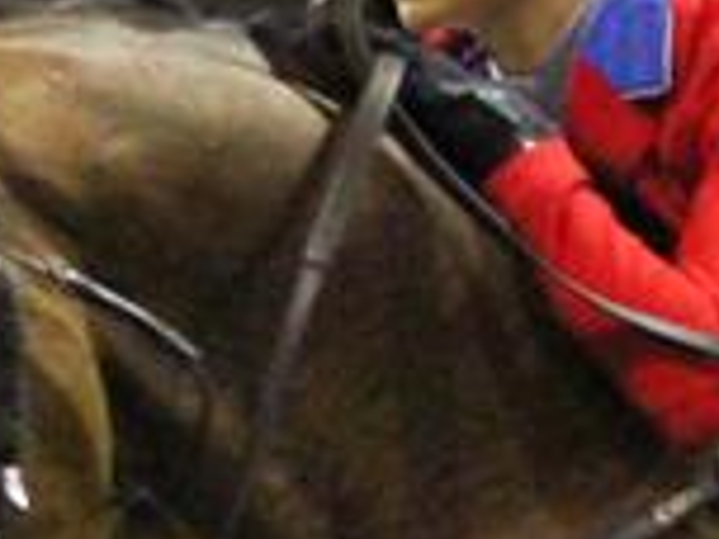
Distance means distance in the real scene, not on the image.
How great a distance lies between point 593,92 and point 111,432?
452 mm

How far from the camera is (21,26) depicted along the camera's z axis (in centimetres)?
770

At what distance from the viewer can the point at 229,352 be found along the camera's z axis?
7585 mm

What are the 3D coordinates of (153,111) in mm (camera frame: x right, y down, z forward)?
(-142, -110, 7528)

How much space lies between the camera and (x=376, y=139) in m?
7.57

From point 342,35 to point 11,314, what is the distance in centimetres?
55

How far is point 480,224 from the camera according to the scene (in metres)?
7.67

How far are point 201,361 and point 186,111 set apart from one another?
6.9 inches

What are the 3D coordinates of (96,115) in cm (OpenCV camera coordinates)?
(-18, -11, 749)

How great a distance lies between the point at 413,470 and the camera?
7.66 meters

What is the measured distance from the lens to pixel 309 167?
7.60 metres

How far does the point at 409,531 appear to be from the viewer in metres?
7.66

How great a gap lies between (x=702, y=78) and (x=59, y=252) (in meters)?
0.48

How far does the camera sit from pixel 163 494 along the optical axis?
762 cm

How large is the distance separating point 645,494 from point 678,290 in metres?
0.30

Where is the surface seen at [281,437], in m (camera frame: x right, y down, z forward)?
(-0.05, 0.12, 7.58)

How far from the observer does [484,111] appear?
7613 millimetres

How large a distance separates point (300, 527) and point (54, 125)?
0.37 meters
